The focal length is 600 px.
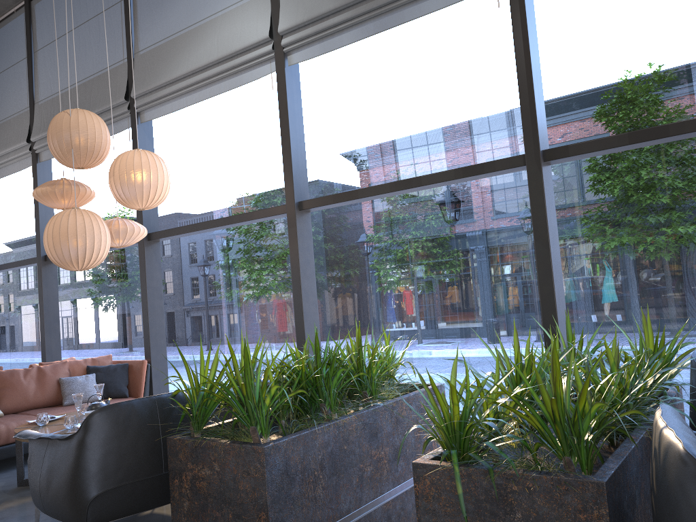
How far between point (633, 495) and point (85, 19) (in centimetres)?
722

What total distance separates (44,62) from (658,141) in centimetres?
703

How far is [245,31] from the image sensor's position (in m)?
5.36

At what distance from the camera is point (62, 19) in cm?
723

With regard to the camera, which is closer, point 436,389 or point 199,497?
point 436,389

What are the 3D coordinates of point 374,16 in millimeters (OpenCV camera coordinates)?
(206, -1877, 4630)

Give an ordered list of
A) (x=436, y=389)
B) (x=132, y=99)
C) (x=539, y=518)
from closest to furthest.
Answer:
(x=539, y=518) → (x=436, y=389) → (x=132, y=99)

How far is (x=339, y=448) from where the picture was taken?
3198 millimetres

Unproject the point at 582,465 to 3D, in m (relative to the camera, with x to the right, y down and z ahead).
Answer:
(0.80, 0.69, 2.05)

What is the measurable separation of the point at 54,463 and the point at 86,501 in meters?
0.30

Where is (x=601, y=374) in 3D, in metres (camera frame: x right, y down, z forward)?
(1.15, 0.52, 2.74)

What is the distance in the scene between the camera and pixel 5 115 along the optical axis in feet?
26.3

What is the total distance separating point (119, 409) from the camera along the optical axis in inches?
124

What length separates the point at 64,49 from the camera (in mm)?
7184

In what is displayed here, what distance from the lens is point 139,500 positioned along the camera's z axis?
10.3 feet

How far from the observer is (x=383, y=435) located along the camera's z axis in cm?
355

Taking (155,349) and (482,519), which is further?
(155,349)

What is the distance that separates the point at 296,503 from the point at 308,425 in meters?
0.44

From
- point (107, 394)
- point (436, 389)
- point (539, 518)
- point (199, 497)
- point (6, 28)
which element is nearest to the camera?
point (539, 518)

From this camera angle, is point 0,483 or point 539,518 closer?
point 539,518

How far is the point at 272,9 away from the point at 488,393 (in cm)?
408

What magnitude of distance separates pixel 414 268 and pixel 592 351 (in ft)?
55.4

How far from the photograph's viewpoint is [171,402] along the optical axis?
335 centimetres
